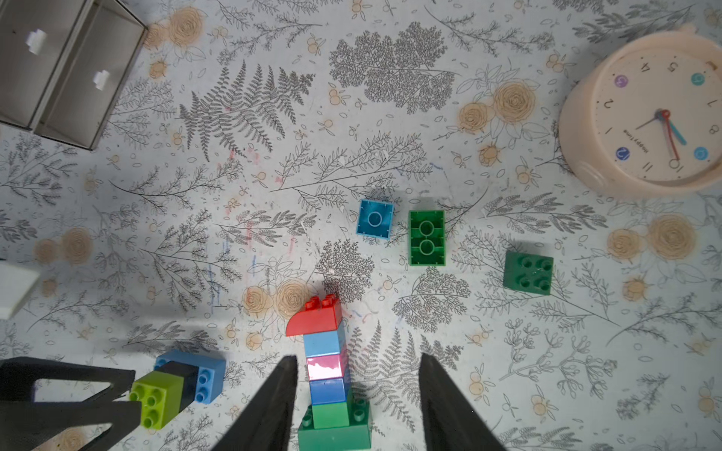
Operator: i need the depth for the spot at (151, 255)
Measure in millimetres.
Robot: I'd say 280 mm.
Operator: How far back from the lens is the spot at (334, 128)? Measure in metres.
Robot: About 0.267 m from the camera.
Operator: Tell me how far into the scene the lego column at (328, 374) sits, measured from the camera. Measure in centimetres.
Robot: The lego column at (328, 374) sits about 22.4 cm away.
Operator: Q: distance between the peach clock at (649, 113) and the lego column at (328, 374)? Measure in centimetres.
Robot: Looks like 34.3 cm.
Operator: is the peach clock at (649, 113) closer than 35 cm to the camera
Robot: yes
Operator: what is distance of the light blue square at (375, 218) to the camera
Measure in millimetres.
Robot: Around 238 mm.
